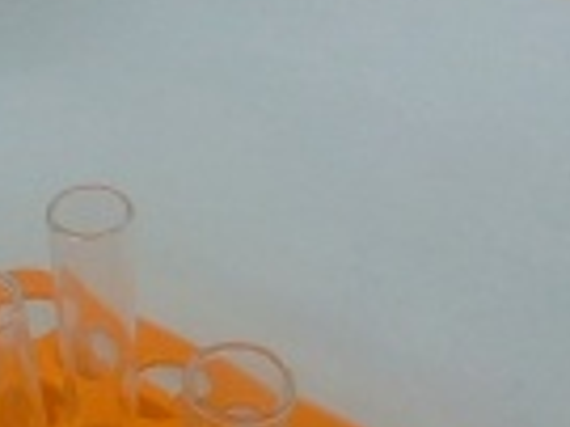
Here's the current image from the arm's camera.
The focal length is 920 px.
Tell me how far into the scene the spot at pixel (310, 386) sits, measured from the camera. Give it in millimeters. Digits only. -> 277
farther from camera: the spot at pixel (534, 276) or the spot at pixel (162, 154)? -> spot at pixel (162, 154)
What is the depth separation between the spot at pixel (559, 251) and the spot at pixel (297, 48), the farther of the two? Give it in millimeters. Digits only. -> 113
